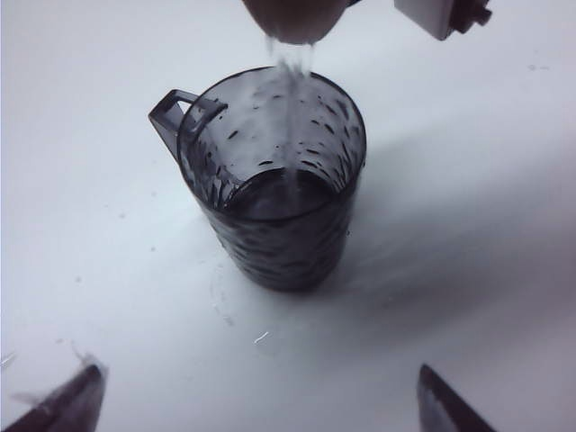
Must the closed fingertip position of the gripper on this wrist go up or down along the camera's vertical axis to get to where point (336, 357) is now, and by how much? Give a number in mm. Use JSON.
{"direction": "down", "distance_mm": 37}

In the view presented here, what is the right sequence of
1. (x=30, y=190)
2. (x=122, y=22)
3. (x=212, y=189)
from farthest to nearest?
(x=122, y=22) → (x=30, y=190) → (x=212, y=189)

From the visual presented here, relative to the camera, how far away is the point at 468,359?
215mm

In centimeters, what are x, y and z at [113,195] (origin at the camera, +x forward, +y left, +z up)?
(26.7, 11.8, 1.4)

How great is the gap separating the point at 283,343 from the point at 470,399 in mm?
98

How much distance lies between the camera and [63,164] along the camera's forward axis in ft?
0.916

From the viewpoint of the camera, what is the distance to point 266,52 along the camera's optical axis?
0.317 m

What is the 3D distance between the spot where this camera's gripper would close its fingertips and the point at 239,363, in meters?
0.132

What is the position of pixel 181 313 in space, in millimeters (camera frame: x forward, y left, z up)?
(232, 65, -55)

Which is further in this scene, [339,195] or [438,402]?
[339,195]

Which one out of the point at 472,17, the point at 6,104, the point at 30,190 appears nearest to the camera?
the point at 472,17

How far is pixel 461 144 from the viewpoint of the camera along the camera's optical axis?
273 mm

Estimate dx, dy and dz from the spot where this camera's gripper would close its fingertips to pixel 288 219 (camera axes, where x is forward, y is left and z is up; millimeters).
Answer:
(50, -7, 37)

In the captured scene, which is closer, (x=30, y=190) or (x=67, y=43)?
(x=30, y=190)

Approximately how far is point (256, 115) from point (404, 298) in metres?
0.128

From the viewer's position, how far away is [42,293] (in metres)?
0.240

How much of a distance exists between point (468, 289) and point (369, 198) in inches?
3.07

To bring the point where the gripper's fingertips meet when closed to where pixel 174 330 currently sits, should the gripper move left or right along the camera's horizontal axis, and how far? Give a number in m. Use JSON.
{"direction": "left", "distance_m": 0.058}

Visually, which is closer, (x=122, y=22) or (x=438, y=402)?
(x=438, y=402)

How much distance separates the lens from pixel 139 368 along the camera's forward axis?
22.0cm

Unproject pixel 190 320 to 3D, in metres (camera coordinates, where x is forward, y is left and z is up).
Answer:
(0.230, 0.059, -0.058)

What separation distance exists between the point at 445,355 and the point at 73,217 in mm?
236

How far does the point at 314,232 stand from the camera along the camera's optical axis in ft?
0.534

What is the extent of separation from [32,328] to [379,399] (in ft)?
0.638

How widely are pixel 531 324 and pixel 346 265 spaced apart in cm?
10.3

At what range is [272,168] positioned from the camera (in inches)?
9.49

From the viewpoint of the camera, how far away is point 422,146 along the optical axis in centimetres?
27.4
